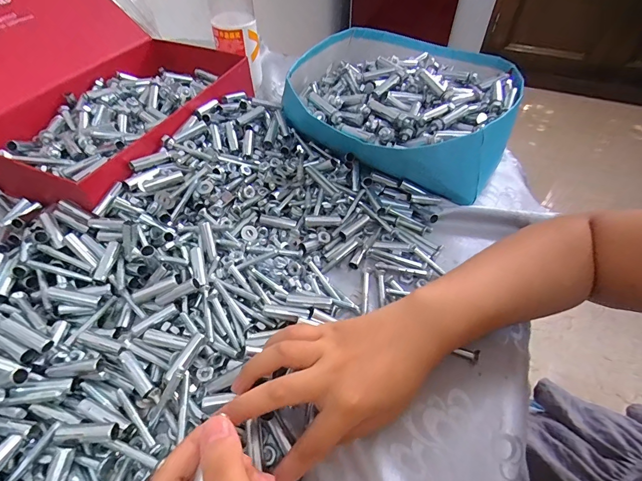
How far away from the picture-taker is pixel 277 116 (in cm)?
42.8

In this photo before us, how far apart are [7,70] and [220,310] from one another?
0.413 metres

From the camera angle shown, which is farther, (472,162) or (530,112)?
(530,112)

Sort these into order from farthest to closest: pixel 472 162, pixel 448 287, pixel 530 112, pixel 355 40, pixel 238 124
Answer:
pixel 530 112 → pixel 355 40 → pixel 238 124 → pixel 472 162 → pixel 448 287

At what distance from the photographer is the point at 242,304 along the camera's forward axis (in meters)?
0.302

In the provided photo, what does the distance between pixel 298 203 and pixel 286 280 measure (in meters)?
0.100

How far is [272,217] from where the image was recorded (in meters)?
0.366

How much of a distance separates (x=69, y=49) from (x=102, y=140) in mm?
182

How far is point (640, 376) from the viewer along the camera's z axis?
0.999 meters

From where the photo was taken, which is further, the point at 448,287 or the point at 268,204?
the point at 268,204

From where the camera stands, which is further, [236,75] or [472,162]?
[236,75]

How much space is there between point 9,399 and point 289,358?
0.202 meters

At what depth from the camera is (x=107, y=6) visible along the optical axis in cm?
50.8

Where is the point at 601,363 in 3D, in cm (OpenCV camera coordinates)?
(87.0, 38.0, 104.0)

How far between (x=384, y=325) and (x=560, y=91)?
8.929 feet

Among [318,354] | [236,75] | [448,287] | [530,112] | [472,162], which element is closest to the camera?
[318,354]

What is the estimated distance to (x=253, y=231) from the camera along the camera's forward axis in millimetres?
361

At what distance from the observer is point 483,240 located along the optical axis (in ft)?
1.224

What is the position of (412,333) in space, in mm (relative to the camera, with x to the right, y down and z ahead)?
(67, 68, 245)

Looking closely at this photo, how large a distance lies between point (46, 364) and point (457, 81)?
1.735 feet

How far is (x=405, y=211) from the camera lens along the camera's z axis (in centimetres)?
38.6

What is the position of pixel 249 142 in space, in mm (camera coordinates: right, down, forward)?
(-83, -114, 400)

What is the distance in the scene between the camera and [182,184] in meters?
0.356
